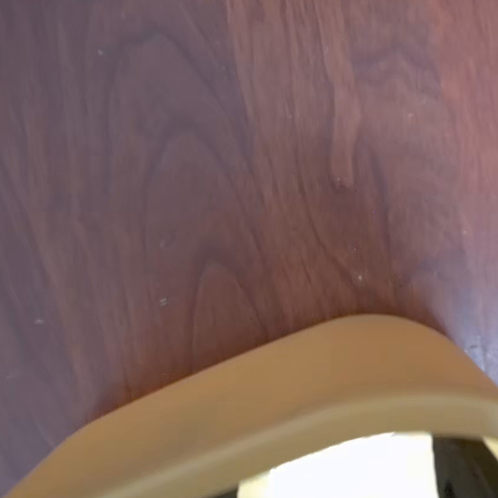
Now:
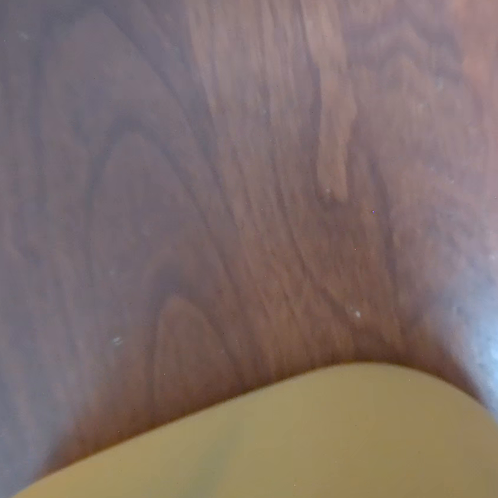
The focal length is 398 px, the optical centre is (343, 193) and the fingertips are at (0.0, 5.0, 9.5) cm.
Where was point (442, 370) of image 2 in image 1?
[426, 320]
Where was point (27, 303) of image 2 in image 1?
[88, 270]
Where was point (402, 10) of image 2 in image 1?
[396, 44]
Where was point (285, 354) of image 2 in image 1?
[301, 311]
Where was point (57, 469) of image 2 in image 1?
[107, 412]
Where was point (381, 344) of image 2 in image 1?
[378, 301]
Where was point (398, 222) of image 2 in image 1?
[392, 204]
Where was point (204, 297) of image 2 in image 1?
[238, 265]
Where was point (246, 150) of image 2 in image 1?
[275, 147]
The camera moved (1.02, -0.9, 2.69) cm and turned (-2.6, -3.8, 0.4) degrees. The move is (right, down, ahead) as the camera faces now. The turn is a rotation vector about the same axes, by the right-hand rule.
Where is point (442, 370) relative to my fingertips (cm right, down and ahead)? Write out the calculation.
Same point in image 1: (426, 320)
Lens distortion: small
Without the rotation = (426, 320) rotated by (2.6, 3.8, -0.4) degrees = (453, 302)
Disparity in y = 302 - 370 = -68 px
Pixels from centre = 302 - 193 = 109 px
Depth = (focal length * move down - pixels from centre * move ahead) / disparity = (398 * (-0.9) - 109 * 2.69) / (-68) = (-358.2 - 293.21) / (-68) = -651.41 / (-68) = 9.6 cm
Right of the camera ~ 2.4 cm
Down from the camera ~ 4.0 cm
Offset = (right, down, depth) - fingertips = (2.4, 4.0, 9.6) - (0.0, 5.0, 9.5) = (2.4, -1.0, 0.1) cm
Would the fingertips close on that exact spot? maybe
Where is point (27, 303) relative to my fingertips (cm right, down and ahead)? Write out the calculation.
Same point in image 1: (88, 270)
Lens distortion: small
Without the rotation = (88, 270) rotated by (2.6, 3.8, -0.4) degrees = (126, 250)
Disparity in x = 126 - 27 = 99 px
Pixels from centre = 126 - 343 = -217 px
Depth = (focal length * move right - pixels from centre * move ahead) / disparity = (398 * 1.02 - (-217) * 2.69) / 99 = (405.96 - (-583.73)) / 99 = 989.69 / 99 = 10.0 cm
Right of the camera ~ -8.0 cm
Down from the camera ~ 2.6 cm
Offset = (right, down, depth) - fingertips = (-8.0, 2.6, 10.0) - (0.0, 5.0, 9.5) = (-8.0, -2.4, 0.5) cm
Would the fingertips close on that exact spot? no
